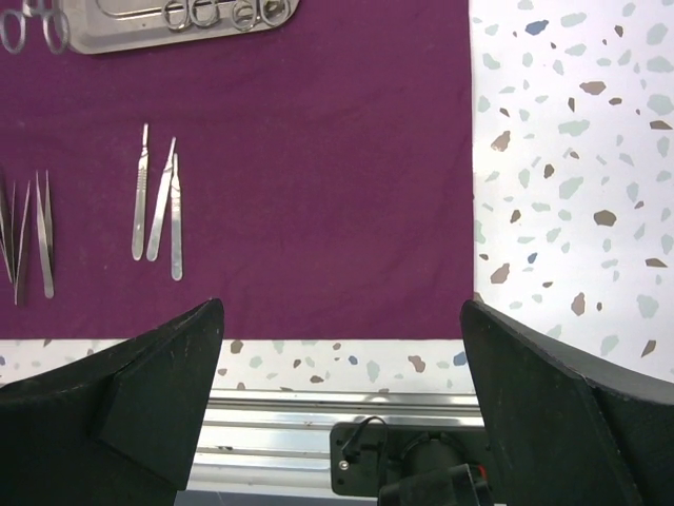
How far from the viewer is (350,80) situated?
0.380m

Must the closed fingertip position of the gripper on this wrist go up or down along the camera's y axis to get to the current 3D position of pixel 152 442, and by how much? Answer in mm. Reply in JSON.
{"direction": "down", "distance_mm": 24}

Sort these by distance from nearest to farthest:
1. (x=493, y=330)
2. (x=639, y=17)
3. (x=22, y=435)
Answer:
(x=22, y=435), (x=493, y=330), (x=639, y=17)

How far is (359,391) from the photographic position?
406mm

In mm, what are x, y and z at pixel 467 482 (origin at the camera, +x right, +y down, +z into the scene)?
(84, 154, 284)

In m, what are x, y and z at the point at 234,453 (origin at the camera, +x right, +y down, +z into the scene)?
(-0.115, 0.200, 0.424)

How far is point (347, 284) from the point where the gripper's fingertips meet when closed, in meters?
0.246

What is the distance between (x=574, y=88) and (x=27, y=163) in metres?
0.539

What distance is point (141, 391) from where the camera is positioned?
3.52 inches

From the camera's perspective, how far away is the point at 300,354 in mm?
410

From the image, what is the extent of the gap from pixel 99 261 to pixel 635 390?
0.470 metres

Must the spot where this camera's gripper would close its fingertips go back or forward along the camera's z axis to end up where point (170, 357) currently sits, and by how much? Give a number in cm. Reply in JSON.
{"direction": "back", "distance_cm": 4.6}

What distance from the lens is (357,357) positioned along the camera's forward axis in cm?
40.3

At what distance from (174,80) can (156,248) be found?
0.166 metres

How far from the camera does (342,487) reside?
0.404 meters

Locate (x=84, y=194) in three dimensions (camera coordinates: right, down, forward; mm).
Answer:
(-268, -67, 422)

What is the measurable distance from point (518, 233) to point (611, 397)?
1.094ft

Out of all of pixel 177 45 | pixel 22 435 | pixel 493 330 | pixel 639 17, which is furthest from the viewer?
pixel 177 45

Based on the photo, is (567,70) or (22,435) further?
(567,70)

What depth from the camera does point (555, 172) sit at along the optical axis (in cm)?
36.7

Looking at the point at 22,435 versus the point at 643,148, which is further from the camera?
the point at 643,148

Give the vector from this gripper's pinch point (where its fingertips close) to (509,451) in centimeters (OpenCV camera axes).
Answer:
(4.4, 3.2, -4.3)

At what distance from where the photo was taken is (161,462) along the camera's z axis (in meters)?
0.099

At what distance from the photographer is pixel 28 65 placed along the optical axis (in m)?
0.419

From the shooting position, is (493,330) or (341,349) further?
(341,349)

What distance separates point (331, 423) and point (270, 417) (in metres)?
0.062

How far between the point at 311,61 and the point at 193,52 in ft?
0.384
